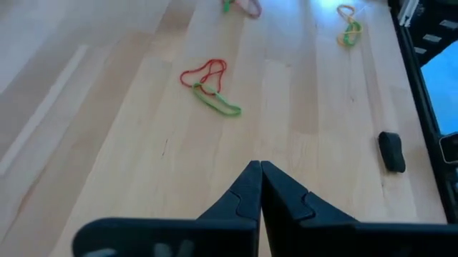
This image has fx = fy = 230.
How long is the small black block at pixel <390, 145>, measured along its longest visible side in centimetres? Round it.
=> The estimated length of the small black block at pixel <390, 145> is 6 cm.
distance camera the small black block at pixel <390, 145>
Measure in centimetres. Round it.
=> Relative to the camera, the small black block at pixel <390, 145> sits at a depth of 34 cm.
